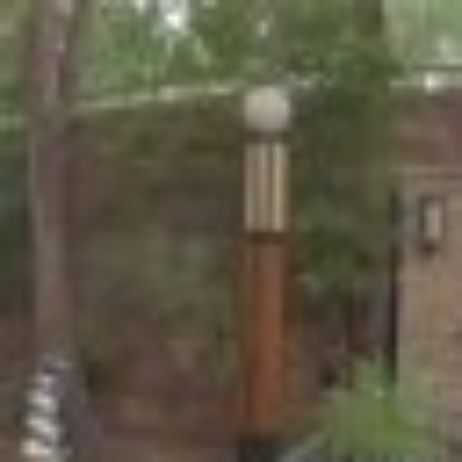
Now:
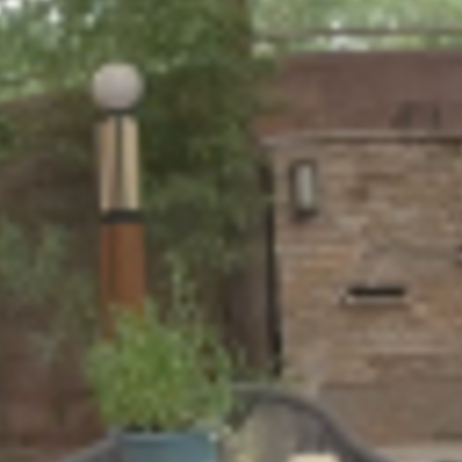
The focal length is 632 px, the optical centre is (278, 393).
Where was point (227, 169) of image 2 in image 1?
[368, 201]
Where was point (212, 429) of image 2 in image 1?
out of view
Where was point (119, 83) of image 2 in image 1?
[271, 107]
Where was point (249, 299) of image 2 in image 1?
[371, 323]
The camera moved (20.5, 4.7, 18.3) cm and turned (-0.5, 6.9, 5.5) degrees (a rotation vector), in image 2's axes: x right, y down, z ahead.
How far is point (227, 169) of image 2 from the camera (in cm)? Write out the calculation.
In image 1: (368, 201)
Lens distortion: too large to triangulate
Depth ≈ 286.1 cm
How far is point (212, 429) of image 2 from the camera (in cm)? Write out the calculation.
In image 1: out of view, so can't triangulate
Depth ≈ 79.6 cm
